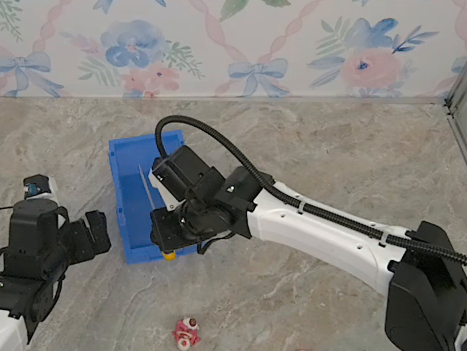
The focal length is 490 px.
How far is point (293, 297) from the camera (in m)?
0.916
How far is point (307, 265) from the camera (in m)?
0.952
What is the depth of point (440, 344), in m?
0.498
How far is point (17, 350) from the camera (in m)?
0.551
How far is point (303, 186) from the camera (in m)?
1.070
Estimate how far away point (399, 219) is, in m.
1.019
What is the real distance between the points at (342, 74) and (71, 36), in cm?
65.0
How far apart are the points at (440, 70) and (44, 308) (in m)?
1.055
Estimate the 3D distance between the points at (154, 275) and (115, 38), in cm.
53.8
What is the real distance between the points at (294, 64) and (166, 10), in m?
0.338
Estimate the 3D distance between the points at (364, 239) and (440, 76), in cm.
85.2
